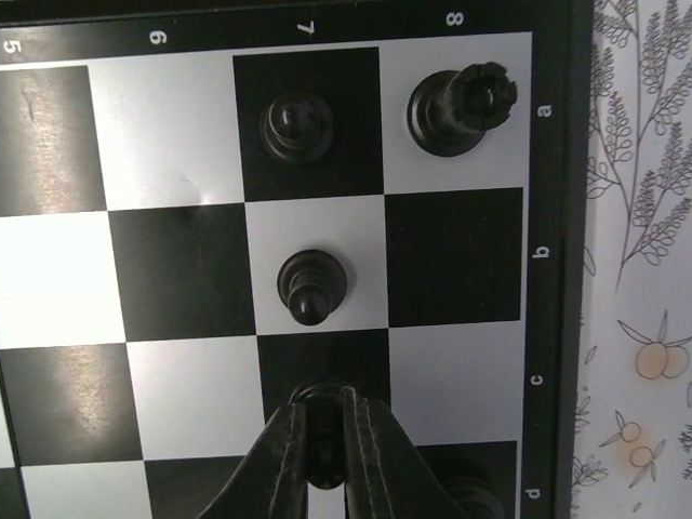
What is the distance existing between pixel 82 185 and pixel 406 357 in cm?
8.5

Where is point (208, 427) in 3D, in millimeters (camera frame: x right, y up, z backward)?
(-34, -42, -113)

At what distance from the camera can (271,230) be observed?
0.346 ft

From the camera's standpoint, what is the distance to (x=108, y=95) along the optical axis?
0.324 feet

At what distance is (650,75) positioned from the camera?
0.392ft

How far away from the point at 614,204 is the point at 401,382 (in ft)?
0.240

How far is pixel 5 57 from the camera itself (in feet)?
0.316

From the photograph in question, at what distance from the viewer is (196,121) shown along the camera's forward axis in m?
0.100

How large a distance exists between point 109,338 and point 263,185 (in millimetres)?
52

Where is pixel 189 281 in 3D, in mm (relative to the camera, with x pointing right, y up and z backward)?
(-37, -5, -107)

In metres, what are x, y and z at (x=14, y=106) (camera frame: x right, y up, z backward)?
(-0.073, 0.034, -0.098)

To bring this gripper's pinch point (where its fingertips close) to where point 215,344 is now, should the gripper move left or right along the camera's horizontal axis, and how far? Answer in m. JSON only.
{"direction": "left", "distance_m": 0.029}

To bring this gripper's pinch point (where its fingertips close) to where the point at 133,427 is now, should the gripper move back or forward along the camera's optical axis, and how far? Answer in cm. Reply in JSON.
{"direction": "forward", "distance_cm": 1.7}

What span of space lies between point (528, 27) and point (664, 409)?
4.43 inches

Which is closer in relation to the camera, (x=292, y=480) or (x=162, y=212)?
(x=292, y=480)

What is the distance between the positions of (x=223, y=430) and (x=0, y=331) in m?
0.059

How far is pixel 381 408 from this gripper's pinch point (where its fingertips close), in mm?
14

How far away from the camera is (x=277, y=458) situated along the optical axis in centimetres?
6.8

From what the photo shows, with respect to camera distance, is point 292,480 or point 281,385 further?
point 281,385

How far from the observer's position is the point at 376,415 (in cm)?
8.4

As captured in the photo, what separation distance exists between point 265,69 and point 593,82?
0.268 feet

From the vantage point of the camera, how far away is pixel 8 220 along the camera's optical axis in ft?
0.335

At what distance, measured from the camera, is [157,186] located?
10.2 centimetres

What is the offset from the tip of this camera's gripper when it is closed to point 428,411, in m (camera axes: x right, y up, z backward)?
(0.023, -0.003, -0.020)
